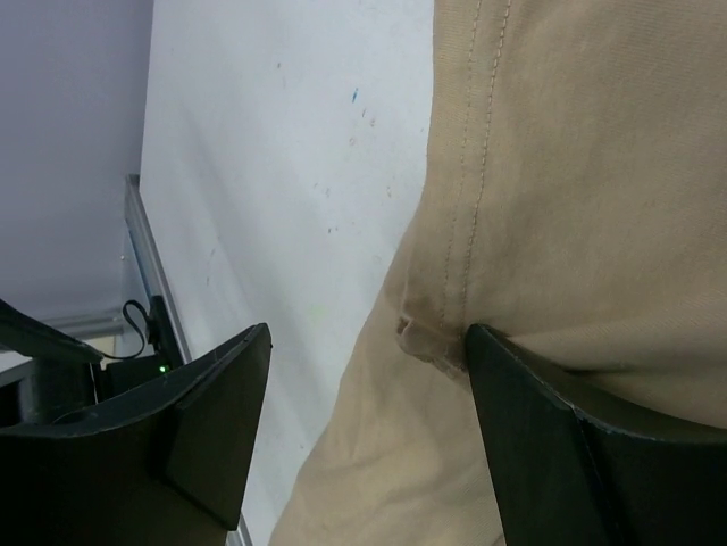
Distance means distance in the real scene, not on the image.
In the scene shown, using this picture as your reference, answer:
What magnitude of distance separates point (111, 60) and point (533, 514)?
59.4 cm

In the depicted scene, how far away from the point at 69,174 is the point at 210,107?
0.355 meters

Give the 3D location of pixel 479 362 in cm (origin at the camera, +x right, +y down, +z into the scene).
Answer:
(3.2, 2.5, 13.4)

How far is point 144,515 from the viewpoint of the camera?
0.227 feet

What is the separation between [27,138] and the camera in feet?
1.690

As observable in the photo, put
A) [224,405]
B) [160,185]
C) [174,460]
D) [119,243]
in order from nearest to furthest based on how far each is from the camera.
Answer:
[174,460] → [224,405] → [160,185] → [119,243]

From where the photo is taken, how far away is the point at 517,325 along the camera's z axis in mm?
133

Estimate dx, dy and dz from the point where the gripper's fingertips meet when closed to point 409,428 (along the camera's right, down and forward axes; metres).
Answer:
(0.016, 0.041, 0.029)

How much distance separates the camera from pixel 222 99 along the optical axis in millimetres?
317

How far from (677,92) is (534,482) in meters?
0.088

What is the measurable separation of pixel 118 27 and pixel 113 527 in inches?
22.07

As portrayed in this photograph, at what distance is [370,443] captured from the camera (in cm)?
19.7

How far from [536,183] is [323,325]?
0.146 m

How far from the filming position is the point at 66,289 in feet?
2.329

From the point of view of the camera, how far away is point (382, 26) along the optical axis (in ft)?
0.571

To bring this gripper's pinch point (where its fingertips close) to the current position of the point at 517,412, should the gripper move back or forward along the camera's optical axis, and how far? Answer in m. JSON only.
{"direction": "back", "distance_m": 0.049}

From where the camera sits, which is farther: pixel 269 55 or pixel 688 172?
pixel 269 55

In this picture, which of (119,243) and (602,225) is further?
(119,243)

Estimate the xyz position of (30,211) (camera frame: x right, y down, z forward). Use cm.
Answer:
(-45.4, -9.2, 58.5)

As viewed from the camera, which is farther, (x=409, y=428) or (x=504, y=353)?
(x=409, y=428)

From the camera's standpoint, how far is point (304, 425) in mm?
270

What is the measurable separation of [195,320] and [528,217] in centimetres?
38.3

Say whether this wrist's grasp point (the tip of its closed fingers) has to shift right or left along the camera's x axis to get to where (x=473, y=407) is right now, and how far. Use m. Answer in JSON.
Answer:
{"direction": "right", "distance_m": 0.036}

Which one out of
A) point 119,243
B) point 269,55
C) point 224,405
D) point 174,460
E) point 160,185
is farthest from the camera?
point 119,243

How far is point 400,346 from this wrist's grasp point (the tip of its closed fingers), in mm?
17

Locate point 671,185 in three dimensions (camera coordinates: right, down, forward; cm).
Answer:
(6.7, -2.1, 9.8)

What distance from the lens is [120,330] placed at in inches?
30.80
